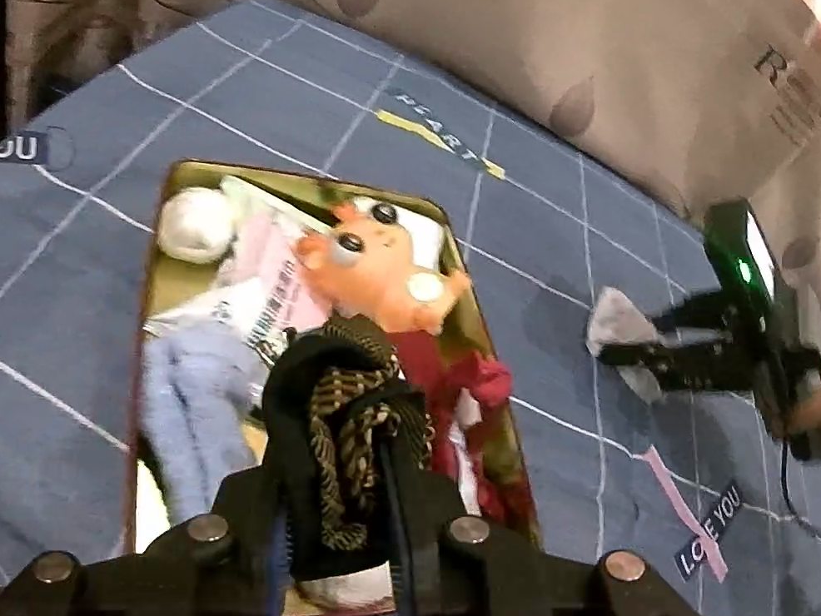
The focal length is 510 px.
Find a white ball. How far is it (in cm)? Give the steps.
Location: (196, 226)
Endpoints: (157, 222), (236, 230)
Apparent size = sqrt((236 - 157)^2 + (230 - 222)^2) = 79 px
Actual size ≈ 4.6 cm
Distance = focal length * actual size / apparent size = 510 * 4.6 / 79 = 29.7 cm
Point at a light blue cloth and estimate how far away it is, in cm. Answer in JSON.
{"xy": [196, 401], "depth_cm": 19.2}
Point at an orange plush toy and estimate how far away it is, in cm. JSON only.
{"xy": [380, 259], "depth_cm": 25.4}
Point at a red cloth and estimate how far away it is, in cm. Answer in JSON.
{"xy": [455, 385], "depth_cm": 19.5}
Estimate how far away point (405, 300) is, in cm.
25.3
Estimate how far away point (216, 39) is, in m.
0.462
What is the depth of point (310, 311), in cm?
26.5
